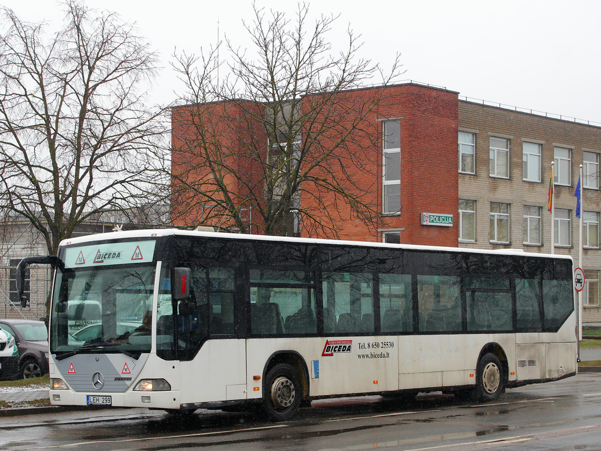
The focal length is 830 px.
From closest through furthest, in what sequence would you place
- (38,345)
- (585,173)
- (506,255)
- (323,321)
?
(323,321) < (506,255) < (38,345) < (585,173)

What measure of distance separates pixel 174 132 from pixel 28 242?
580 centimetres

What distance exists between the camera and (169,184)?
2165cm

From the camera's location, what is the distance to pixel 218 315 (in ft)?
39.4

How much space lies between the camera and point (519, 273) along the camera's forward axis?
17.0 metres

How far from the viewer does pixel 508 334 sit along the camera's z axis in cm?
1660

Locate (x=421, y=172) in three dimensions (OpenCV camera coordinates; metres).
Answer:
(5.58, -2.45, 38.16)

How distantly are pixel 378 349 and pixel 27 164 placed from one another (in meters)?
10.8

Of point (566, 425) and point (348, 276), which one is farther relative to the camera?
point (348, 276)

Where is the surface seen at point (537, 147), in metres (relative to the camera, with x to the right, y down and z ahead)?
(12.95, -4.26, 45.28)

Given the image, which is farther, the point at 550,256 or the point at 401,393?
the point at 550,256

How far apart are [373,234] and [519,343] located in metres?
18.0

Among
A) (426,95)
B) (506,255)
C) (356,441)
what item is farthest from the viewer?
(426,95)

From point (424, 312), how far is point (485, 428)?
375 centimetres

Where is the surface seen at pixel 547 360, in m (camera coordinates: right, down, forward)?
(5.16, 2.81, 17.30)

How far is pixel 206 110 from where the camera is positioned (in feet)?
69.8

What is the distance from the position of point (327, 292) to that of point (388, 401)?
3.95 metres

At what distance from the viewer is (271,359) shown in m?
12.6

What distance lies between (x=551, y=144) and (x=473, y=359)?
32.6 m

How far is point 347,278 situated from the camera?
45.8 ft

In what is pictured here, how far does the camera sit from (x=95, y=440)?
10734 mm

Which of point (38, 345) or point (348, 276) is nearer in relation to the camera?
point (348, 276)

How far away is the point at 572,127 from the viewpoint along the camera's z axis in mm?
47314
